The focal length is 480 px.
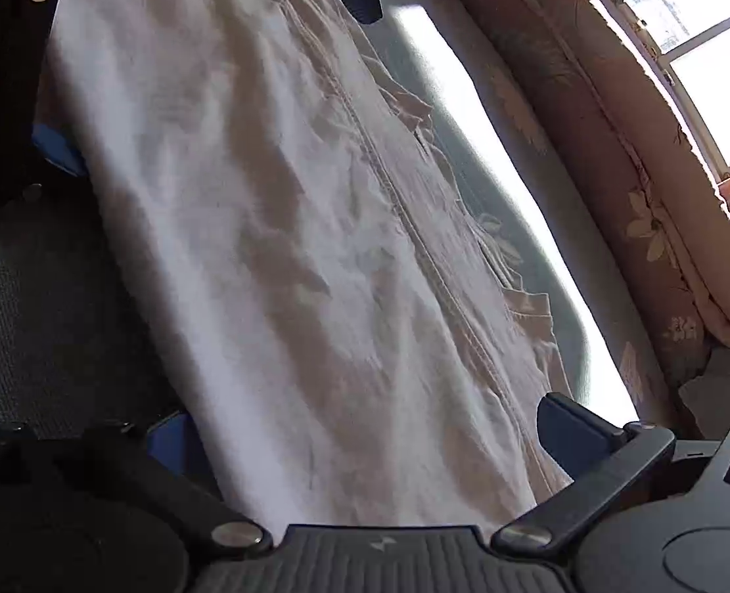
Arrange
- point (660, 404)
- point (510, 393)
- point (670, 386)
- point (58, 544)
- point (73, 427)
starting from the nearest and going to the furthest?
point (58, 544)
point (73, 427)
point (510, 393)
point (660, 404)
point (670, 386)

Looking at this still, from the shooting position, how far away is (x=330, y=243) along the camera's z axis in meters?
0.21

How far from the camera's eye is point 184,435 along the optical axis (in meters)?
0.11

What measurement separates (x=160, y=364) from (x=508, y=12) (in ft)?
2.86

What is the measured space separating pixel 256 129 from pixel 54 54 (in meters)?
0.10

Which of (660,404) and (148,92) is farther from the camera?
(660,404)

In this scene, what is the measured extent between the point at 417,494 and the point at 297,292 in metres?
0.09

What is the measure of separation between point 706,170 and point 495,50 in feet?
1.42

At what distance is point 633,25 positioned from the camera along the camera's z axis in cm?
186.5

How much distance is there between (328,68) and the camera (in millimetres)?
273

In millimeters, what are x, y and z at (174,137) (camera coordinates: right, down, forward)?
(-67, -55, 156)

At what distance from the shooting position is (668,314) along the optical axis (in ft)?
2.30

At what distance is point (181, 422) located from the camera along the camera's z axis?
0.355 ft

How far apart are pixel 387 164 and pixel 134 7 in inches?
6.42

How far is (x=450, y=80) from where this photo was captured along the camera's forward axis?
1.507ft

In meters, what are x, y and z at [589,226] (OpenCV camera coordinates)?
(0.331, -0.103, 0.668)

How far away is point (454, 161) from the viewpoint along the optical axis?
14.47 inches

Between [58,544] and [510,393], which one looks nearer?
[58,544]

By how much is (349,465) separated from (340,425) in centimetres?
1.4

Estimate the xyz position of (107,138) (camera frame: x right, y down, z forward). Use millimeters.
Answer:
(-85, -51, 139)

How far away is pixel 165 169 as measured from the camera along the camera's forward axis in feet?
0.48

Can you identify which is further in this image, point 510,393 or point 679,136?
point 679,136

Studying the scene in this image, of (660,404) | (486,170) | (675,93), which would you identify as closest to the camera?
(486,170)
